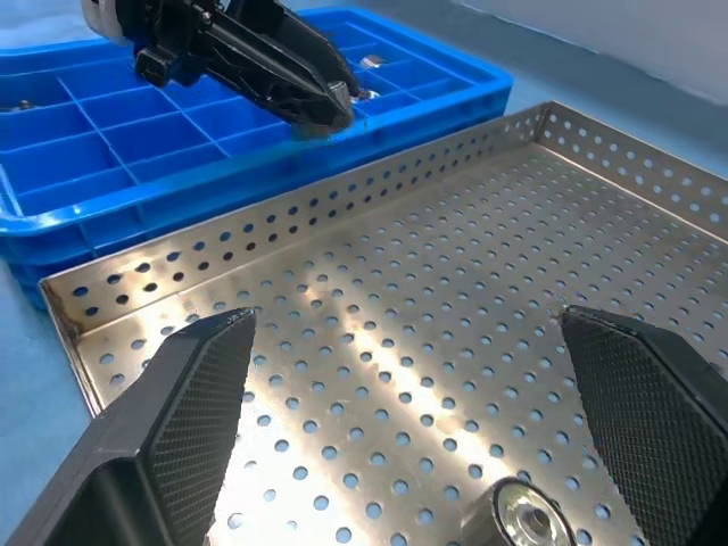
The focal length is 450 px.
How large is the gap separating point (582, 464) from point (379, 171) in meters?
0.208

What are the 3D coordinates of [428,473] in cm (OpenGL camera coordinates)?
(3.1, -8.8, -19.8)

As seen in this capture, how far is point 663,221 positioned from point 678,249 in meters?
0.033

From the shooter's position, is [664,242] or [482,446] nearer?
[482,446]

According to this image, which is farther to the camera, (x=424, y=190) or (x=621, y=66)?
(x=621, y=66)

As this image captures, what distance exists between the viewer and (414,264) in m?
0.292

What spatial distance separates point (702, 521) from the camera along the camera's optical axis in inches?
2.44

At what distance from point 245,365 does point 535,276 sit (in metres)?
0.243

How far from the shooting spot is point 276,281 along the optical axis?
271mm

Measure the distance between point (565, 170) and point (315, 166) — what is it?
23.5cm

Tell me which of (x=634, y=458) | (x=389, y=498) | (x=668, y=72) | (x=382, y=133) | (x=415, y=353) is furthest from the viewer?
(x=668, y=72)

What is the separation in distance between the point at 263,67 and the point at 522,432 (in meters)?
0.209

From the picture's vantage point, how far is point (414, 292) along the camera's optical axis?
0.274 metres

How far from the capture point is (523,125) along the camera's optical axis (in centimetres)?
39.4

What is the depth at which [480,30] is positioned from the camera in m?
0.687

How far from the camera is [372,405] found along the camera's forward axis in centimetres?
21.7

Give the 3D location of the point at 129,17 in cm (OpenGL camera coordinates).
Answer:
(-10.0, 11.2, -19.4)

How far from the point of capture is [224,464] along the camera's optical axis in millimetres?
80

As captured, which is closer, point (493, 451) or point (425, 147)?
point (493, 451)

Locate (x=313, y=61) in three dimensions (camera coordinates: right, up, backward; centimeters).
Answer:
(-2.4, 11.4, -24.2)

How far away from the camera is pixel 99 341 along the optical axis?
0.231 meters

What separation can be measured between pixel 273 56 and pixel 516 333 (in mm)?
194

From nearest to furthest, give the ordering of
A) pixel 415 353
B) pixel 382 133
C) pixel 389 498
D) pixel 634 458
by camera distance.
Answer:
pixel 634 458, pixel 389 498, pixel 415 353, pixel 382 133
